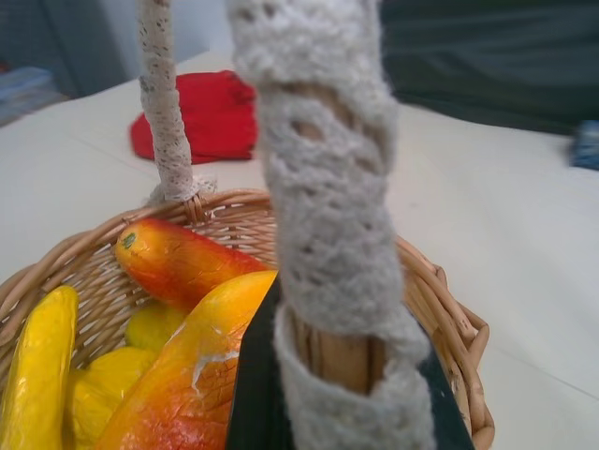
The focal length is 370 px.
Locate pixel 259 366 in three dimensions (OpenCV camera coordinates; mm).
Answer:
(-6, 25, 65)

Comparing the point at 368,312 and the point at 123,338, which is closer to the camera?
the point at 368,312

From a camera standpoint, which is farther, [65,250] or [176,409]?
[65,250]

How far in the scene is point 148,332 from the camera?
0.211 m

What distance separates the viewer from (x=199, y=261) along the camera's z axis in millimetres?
197

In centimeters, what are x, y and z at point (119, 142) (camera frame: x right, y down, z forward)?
(-25.3, -11.7, 53.3)

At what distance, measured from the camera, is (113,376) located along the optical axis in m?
0.186

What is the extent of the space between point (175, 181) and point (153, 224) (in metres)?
0.031

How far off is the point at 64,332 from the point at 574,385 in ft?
0.940

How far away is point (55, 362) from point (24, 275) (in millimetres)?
57

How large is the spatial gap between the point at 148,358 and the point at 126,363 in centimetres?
1.1

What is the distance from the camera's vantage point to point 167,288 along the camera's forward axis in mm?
196

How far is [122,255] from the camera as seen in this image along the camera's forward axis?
0.202 metres

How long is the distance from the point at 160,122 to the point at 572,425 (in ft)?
0.931

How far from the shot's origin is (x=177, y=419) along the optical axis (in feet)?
0.392

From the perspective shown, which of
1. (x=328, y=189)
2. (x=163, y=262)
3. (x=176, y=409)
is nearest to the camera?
(x=328, y=189)

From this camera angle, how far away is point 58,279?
205 millimetres

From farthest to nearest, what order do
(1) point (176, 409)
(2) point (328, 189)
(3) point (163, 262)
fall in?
1. (3) point (163, 262)
2. (1) point (176, 409)
3. (2) point (328, 189)

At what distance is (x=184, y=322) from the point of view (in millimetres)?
146

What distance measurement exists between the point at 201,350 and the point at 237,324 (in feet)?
0.051

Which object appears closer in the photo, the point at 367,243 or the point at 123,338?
the point at 367,243

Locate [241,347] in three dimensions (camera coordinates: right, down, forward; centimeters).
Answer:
(-1.0, 2.3, 7.0)

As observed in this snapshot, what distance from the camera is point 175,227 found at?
0.699ft
